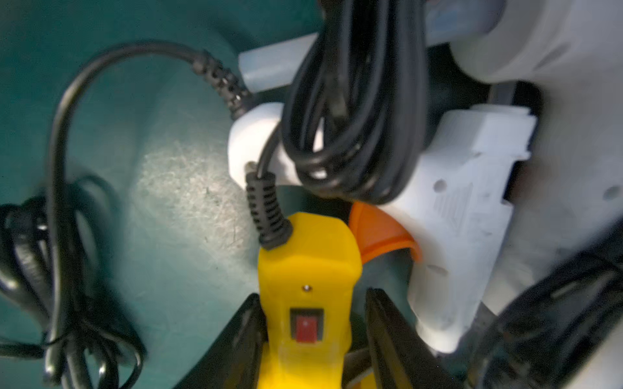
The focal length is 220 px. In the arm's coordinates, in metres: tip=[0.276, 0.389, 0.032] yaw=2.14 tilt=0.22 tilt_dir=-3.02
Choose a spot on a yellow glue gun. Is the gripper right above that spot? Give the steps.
Yellow glue gun: at (304, 303)
Where the gripper would land: (322, 313)
Error right in the picture ≈ -0.008 m
Error up in the picture ≈ 0.022 m
Picture right, in the arm's axes = (cos(yaw), sin(yaw)) = (cos(2.14), sin(2.14)) = (-0.539, 0.842)
Picture up, in the arm's axes = (-sin(yaw), cos(yaw)) = (-0.842, -0.539)
Move = error right * picture right + error up * picture up = -0.008 * (-0.539, 0.842) + 0.022 * (-0.842, -0.539) = (-0.014, -0.019) m
Goal = tip + move = (0.276, 0.389) + (-0.014, -0.019) = (0.262, 0.370) m
Distance to move = sqrt((-0.014)^2 + (-0.019)^2) = 0.024 m
Lined up (within 0.02 m)? 0.024 >= 0.02, so no
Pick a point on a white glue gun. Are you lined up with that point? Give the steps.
White glue gun: at (454, 208)
Where the gripper would land: (322, 313)
Error right in the picture ≈ 0.046 m
Error up in the picture ≈ 0.046 m
Picture right, in the arm's axes = (cos(yaw), sin(yaw)) = (cos(2.14), sin(2.14)) = (-0.539, 0.842)
Picture up, in the arm's axes = (-sin(yaw), cos(yaw)) = (-0.842, -0.539)
Move = error right * picture right + error up * picture up = 0.046 * (-0.539, 0.842) + 0.046 * (-0.842, -0.539) = (-0.064, 0.014) m
Goal = tip + move = (0.276, 0.389) + (-0.064, 0.014) = (0.212, 0.403) m
Distance to move = sqrt((-0.064)^2 + 0.014^2) = 0.066 m
Lined up (within 0.02 m)? 0.066 >= 0.02, so no
